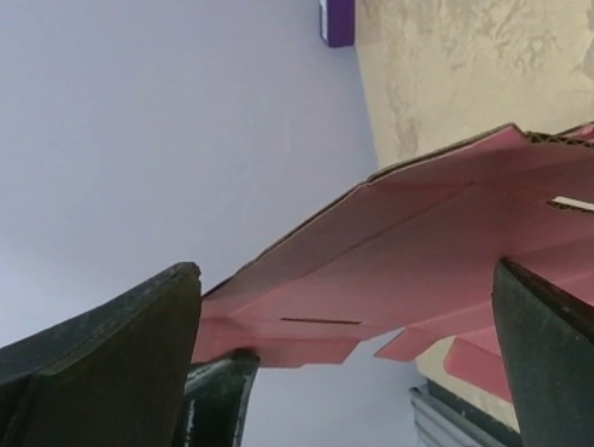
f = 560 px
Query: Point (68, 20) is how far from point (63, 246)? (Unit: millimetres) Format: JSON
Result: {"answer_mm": 311}
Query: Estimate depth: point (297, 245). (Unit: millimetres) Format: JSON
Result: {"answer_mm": 152}
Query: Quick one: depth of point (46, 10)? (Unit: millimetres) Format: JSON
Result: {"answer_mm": 788}
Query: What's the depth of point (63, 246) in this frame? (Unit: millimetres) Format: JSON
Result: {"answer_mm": 766}
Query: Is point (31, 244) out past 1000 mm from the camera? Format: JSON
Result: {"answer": false}
